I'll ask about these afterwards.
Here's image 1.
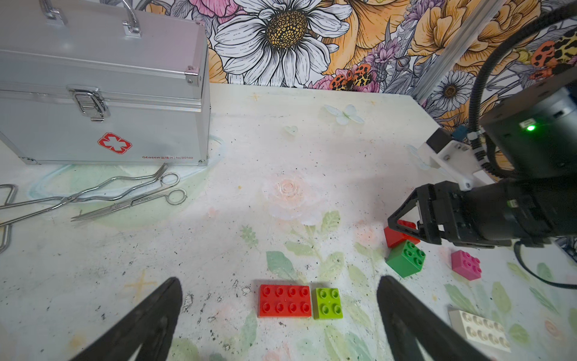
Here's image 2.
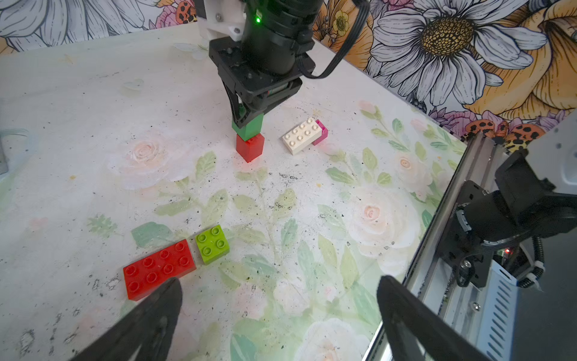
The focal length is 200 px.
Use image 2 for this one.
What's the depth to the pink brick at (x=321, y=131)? Estimated at 0.354 metres.
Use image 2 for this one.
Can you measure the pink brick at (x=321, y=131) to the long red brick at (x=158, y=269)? 0.294 metres or so.
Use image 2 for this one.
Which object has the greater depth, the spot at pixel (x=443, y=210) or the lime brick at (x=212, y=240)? I think the spot at pixel (x=443, y=210).
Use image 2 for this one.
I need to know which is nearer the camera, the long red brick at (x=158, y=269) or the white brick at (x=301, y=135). The long red brick, I think.
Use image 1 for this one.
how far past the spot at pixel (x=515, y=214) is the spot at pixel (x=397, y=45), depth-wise That's about 0.417 metres.
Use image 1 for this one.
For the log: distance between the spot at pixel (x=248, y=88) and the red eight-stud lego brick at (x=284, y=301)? It comes to 0.468 metres.
